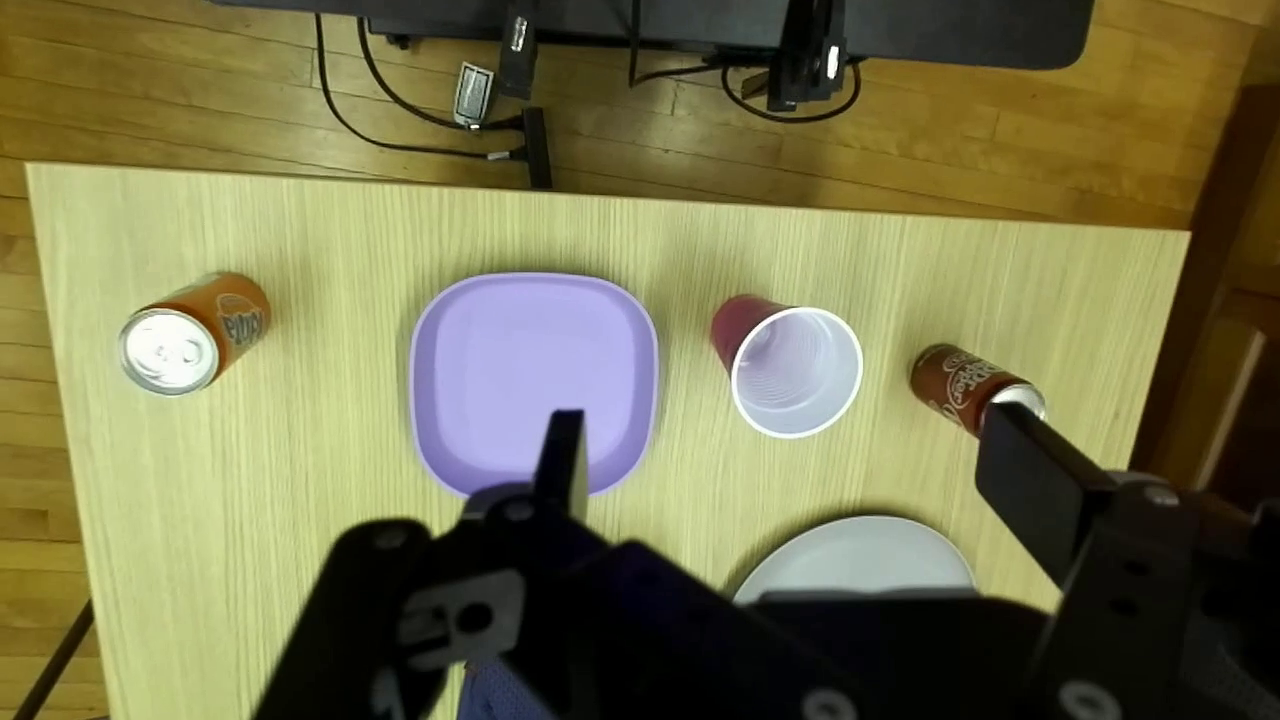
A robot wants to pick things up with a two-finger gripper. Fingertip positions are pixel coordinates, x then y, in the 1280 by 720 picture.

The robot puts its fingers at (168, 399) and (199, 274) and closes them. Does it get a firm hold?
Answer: Yes

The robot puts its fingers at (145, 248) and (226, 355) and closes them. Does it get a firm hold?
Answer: No

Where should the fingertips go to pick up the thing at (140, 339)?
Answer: [[144, 287], [234, 386]]

